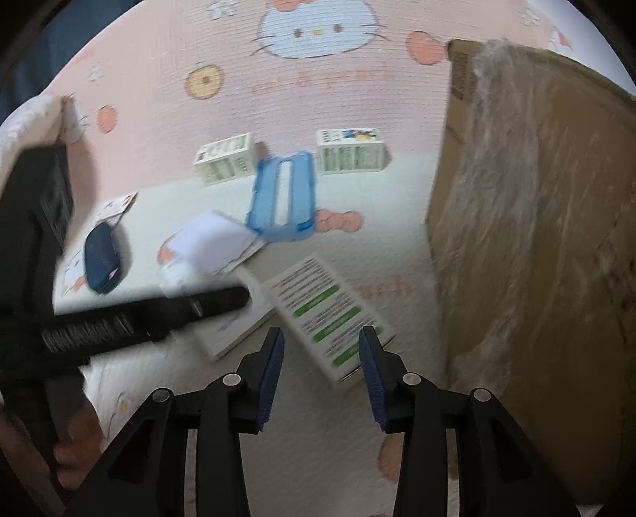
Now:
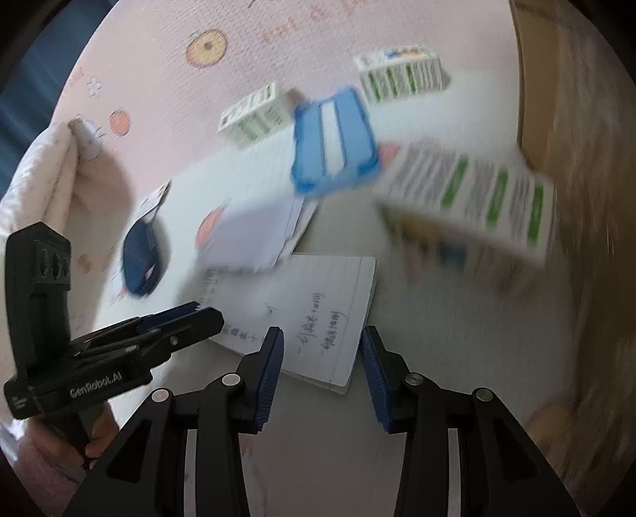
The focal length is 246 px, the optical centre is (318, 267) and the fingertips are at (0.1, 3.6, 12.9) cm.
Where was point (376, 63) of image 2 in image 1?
[333, 140]
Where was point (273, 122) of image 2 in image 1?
[239, 169]
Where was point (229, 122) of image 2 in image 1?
[205, 159]
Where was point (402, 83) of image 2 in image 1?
[349, 161]
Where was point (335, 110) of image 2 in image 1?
[291, 170]
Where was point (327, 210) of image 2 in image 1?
[269, 251]
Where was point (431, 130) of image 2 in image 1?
[360, 206]
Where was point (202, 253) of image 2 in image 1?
[164, 268]
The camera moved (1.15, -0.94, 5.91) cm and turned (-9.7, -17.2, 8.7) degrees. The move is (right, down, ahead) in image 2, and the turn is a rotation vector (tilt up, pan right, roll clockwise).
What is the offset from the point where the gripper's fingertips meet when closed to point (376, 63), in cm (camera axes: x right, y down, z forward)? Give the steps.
In image 1: (333, 140)
Lens distortion: too large to triangulate
Depth ~ 16.9 cm
Right of the camera ~ 5.5 cm
Down from the camera ~ -19.6 cm
Offset = (right, down, depth) - fingertips = (5.5, -19.6, 16.9) - (0.1, 3.6, 12.9) = (5.4, -23.2, 4.0) cm
Between the fingers? no
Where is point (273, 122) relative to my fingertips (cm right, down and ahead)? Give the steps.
In image 1: (239, 169)
Lens distortion: too large to triangulate
Depth ~ 24.2 cm
Right of the camera ~ -5.2 cm
Down from the camera ~ -16.6 cm
Offset = (right, down, depth) - fingertips = (-5.2, -16.6, 24.2) - (0.1, 3.6, 12.9) = (-5.3, -20.2, 11.3) cm
Between the fingers? no
